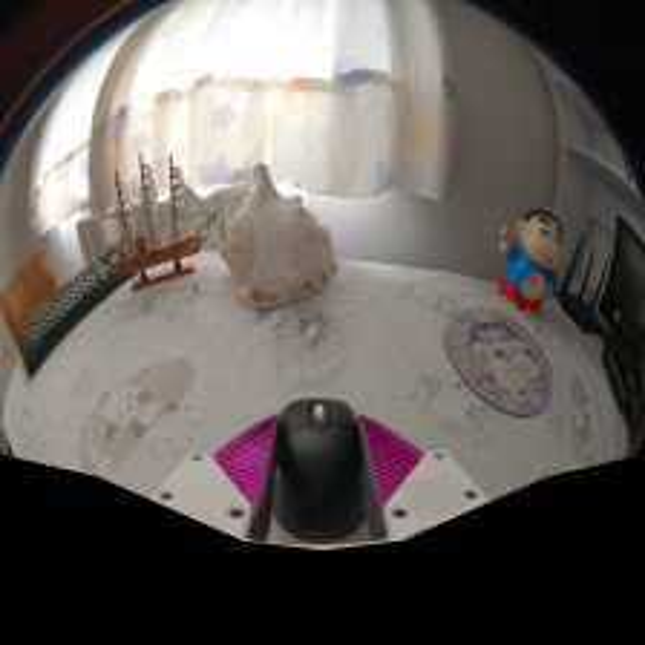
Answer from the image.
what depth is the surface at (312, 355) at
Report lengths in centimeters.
29.2 cm.

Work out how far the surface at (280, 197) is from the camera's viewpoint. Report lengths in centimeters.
33.0 cm.

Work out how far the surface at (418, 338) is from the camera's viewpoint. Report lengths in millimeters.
327 mm.

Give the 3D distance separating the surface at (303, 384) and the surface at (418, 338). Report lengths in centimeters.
17.1 cm.

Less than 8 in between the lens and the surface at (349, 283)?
No.

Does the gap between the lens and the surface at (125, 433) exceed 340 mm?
No.

